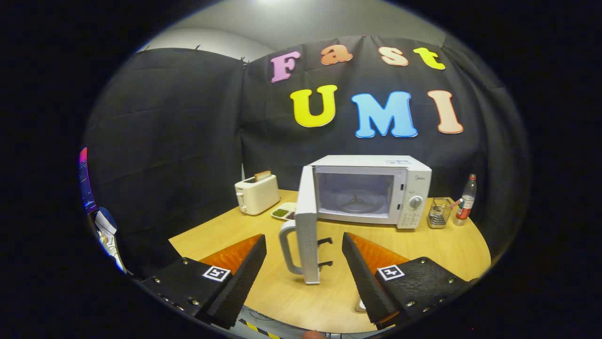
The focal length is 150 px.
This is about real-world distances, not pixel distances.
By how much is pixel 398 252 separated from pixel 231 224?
2.131ft

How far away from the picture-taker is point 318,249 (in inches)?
16.40

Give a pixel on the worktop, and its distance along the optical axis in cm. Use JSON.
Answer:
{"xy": [423, 250], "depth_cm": 29.8}

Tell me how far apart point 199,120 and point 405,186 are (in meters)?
1.127

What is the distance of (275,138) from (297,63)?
2.244 feet

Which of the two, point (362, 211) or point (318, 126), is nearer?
point (362, 211)

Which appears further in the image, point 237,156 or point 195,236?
point 237,156

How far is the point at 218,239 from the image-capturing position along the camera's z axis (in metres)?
0.481

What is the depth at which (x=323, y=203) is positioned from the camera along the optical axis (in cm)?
61.6

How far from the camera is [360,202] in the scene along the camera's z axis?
2.000 ft

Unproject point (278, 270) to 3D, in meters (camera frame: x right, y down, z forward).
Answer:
(-0.073, 0.299, 0.342)

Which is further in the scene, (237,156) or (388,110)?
(237,156)

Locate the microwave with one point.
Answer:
(372, 190)

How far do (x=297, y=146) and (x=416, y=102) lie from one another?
31.59 inches

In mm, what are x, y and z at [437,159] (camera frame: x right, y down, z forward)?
(689, -95, 580)

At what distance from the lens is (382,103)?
2.279 feet

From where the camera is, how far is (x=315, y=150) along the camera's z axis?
92.9 cm

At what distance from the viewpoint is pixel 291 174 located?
1012 mm

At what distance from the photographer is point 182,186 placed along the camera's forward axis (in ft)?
2.303
